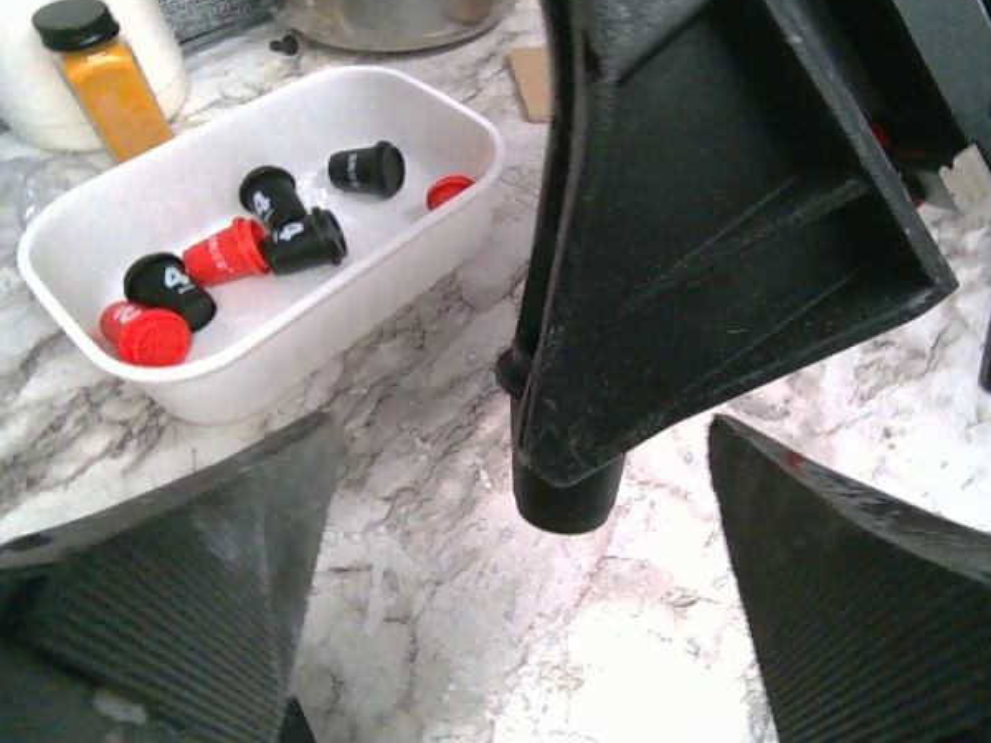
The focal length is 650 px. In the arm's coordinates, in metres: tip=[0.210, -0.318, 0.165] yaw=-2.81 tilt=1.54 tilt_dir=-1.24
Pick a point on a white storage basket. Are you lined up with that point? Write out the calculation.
White storage basket: at (250, 372)
Spot straight below the gripper: (507, 623)
Gap right in the picture ≈ -0.121 m
Gap up in the picture ≈ 0.099 m
Picture right, in the arm's axes = (cos(yaw), sin(yaw)) = (cos(-2.81), sin(-2.81)) = (-0.946, -0.326)
Picture up, in the arm's axes = (-sin(yaw), cos(yaw)) = (0.326, -0.946)
Move = gap right × picture right + gap up × picture up = -0.121 × (-0.946, -0.326) + 0.099 × (0.326, -0.946) = (0.147, -0.054) m
Target = tip + move = (0.210, -0.318) + (0.147, -0.054) = (0.357, -0.372) m
Distance to move = √(0.147² + (-0.054)²) = 0.157 m
Lined up (within 0.02 m)? 0.157 ≥ 0.02, so no
